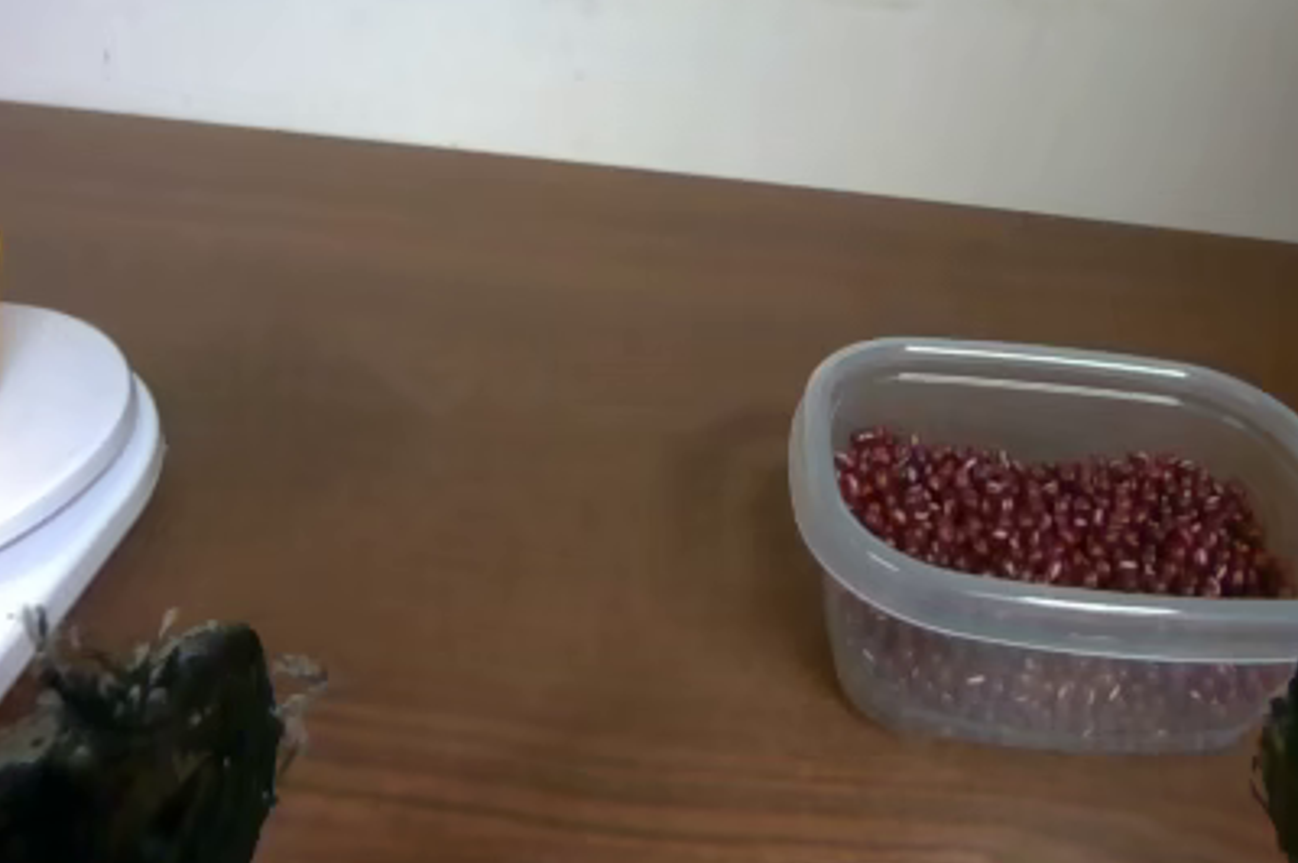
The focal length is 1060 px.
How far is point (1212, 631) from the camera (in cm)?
24.8
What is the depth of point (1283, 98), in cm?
60.9
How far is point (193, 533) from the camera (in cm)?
33.0
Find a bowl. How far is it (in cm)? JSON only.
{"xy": [994, 660], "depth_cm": 26.4}
